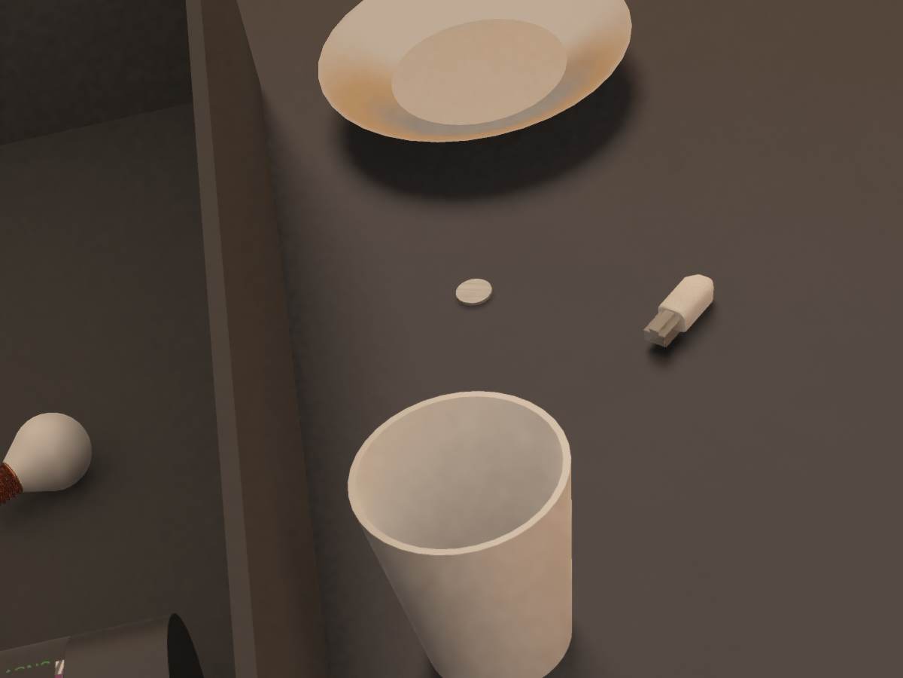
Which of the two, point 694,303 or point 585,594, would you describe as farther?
point 694,303

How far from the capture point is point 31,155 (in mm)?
1235

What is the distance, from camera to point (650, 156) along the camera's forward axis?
114.2 cm

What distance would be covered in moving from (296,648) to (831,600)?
0.752 ft

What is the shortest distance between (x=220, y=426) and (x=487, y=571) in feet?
0.391

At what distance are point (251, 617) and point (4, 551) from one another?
31.6 cm

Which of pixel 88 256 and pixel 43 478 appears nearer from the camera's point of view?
pixel 43 478

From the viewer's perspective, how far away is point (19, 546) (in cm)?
100.5

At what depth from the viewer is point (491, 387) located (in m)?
1.033

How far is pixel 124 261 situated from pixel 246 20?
0.728 ft

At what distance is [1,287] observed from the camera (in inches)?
45.30

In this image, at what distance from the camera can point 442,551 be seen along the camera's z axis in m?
0.824

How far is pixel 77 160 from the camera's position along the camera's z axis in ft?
4.017

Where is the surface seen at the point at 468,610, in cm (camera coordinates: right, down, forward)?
(0.7, 10.5, 85.1)

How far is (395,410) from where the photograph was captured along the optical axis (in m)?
1.033

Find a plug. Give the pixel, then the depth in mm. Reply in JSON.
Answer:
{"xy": [680, 309], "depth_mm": 1030}

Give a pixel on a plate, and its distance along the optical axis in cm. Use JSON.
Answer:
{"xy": [469, 63], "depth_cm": 122.6}

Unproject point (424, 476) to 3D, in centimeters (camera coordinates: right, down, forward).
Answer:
(-1.1, 5.6, 90.1)

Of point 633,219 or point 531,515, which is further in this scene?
point 633,219
